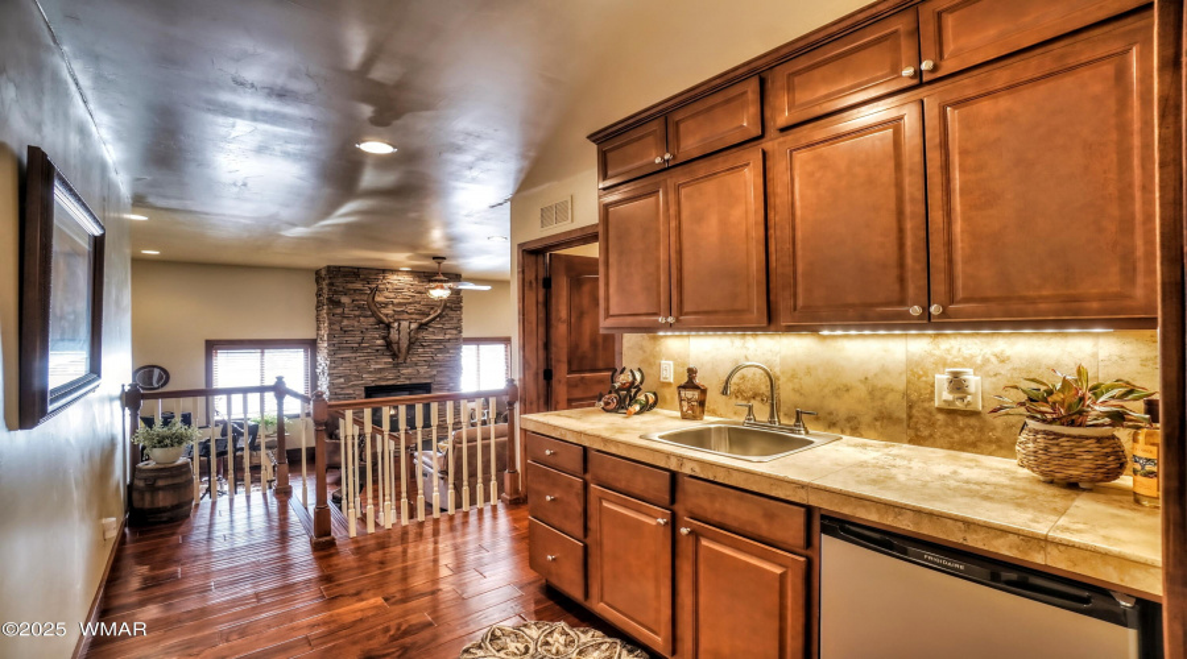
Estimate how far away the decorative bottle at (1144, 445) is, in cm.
124.5
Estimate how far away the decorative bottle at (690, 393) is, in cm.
253.5
